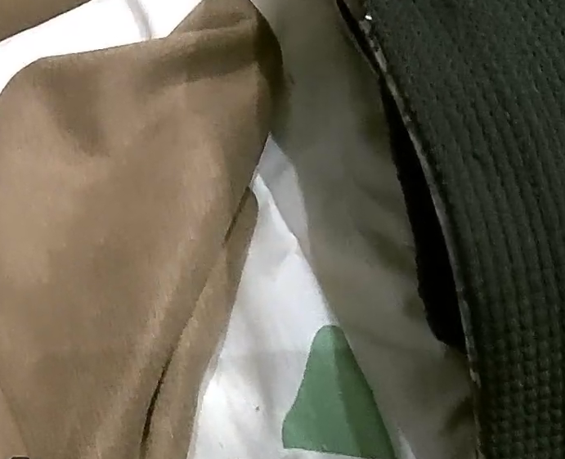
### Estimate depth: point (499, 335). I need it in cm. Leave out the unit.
10

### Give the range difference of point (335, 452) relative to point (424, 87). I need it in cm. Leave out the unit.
5

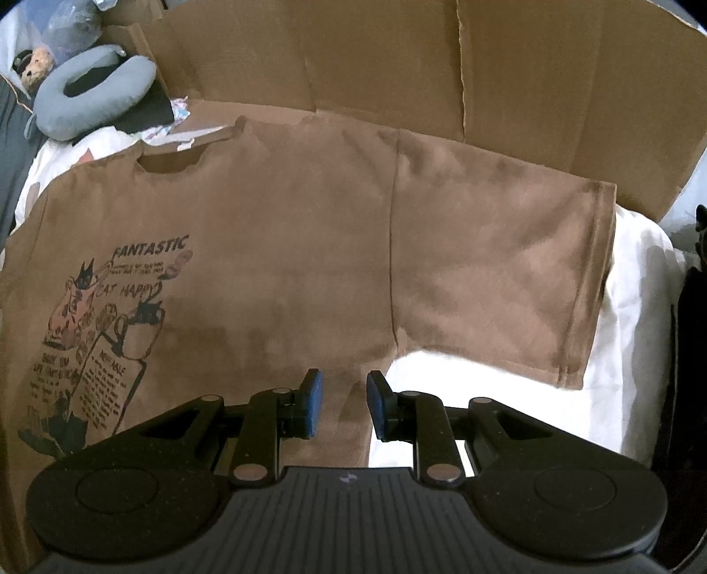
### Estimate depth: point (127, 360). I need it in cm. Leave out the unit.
22

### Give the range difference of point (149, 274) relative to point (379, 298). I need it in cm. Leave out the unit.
5

